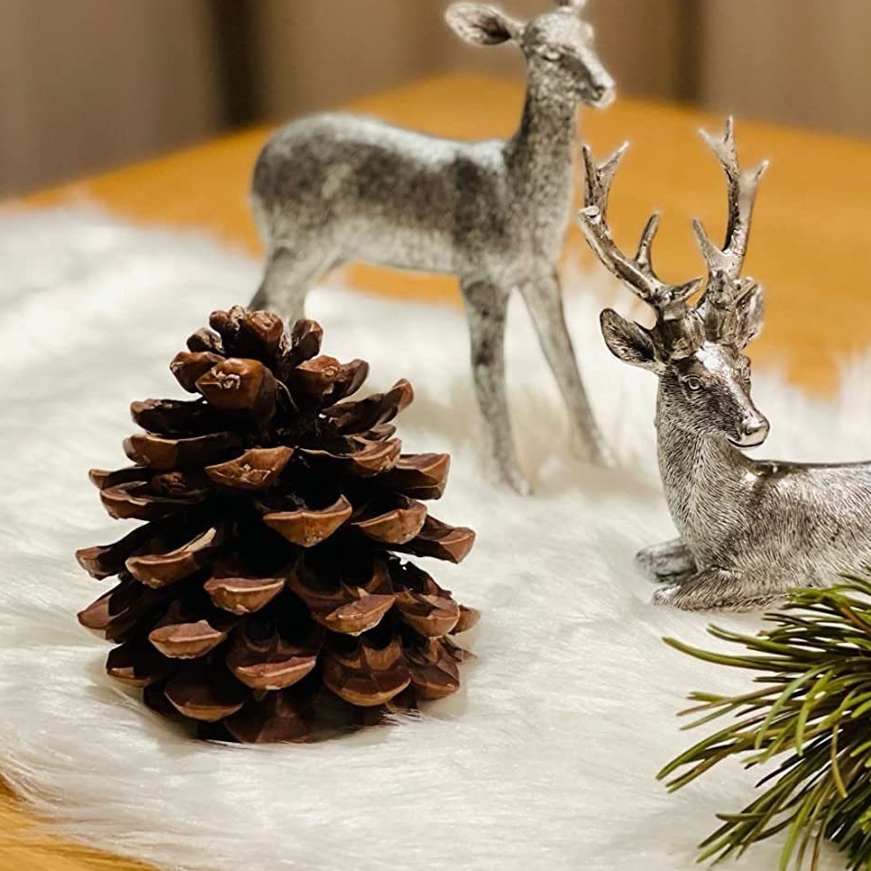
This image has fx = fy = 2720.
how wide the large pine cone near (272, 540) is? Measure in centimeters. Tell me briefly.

Just about 10.0 centimeters.

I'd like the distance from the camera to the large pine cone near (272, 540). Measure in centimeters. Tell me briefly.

63.5 centimeters from the camera.

